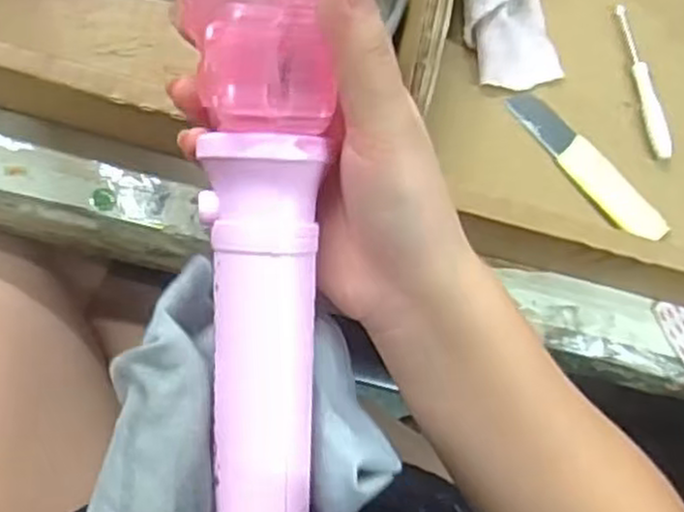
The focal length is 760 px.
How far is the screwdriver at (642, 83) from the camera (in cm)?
40.3
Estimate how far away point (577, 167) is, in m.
0.390
